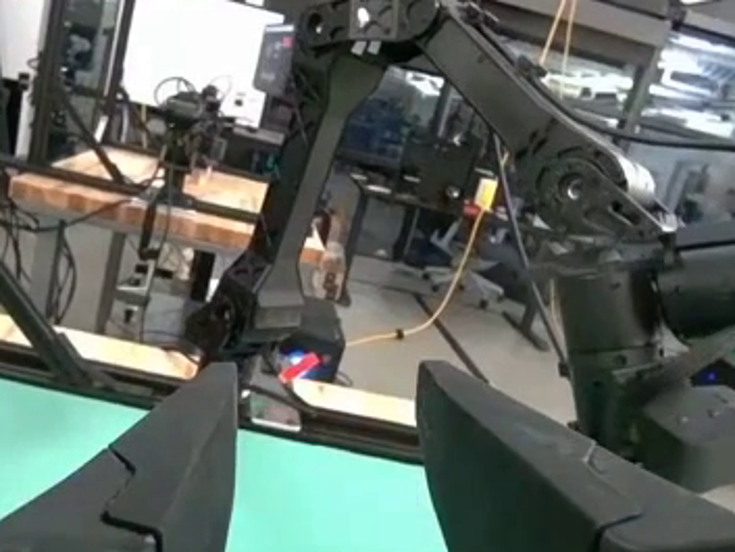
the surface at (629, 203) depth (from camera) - 413 mm
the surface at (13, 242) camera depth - 1604 mm
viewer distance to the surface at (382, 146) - 4040 mm
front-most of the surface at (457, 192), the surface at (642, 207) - the surface at (642, 207)
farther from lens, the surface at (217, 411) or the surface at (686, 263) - the surface at (686, 263)
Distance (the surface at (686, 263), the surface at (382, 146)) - 3714 mm
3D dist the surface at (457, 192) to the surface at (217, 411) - 3911 mm
